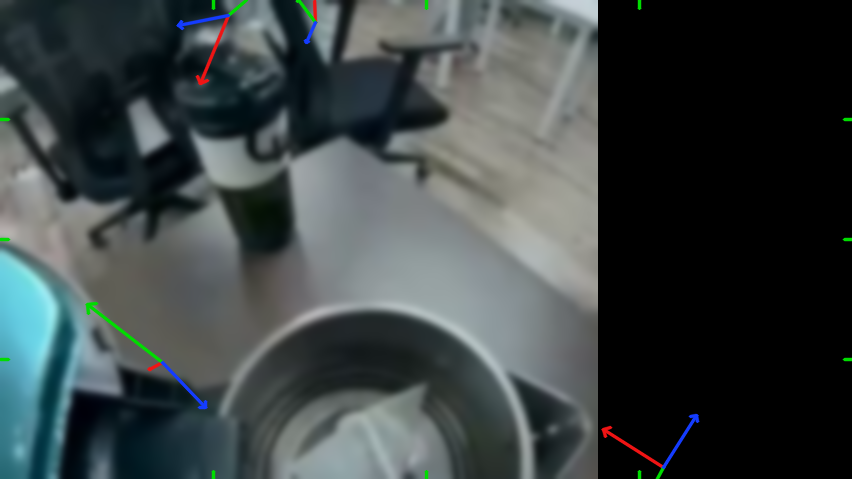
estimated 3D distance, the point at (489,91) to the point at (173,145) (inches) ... 81.6
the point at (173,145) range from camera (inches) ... 45.0
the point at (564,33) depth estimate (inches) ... 118.7
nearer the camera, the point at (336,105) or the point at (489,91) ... point at (336,105)
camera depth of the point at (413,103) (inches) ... 45.5
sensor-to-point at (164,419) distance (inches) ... 3.4
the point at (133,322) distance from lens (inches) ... 14.8
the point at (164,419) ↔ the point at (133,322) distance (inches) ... 12.8
